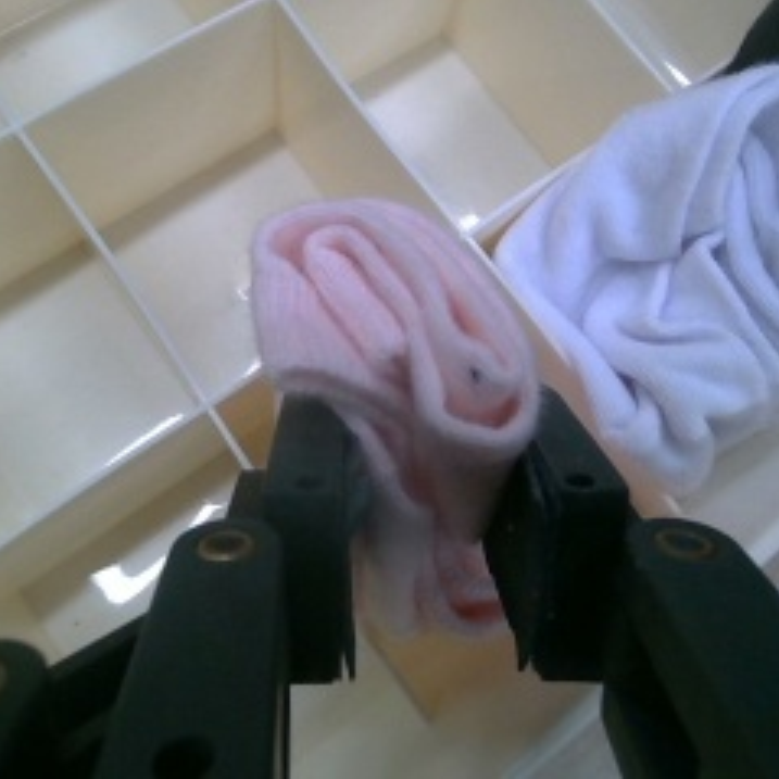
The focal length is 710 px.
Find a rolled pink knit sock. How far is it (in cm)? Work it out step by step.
Pixel: (399, 343)
Opposite edges: (355, 436), (532, 347)
Apparent span = √((532 − 355)² + (436 − 347)²) = 198 px
Actual span ≈ 2.5 cm
Distance from the camera = focal length × actual span / apparent span = 710 × 2.5 / 198 = 9.0 cm
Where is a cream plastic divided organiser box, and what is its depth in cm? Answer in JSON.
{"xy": [63, 291], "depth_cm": 16.9}
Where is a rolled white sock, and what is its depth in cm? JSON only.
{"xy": [705, 272], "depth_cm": 12.2}
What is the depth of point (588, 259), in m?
0.137
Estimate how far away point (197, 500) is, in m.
0.163
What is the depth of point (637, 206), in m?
0.129
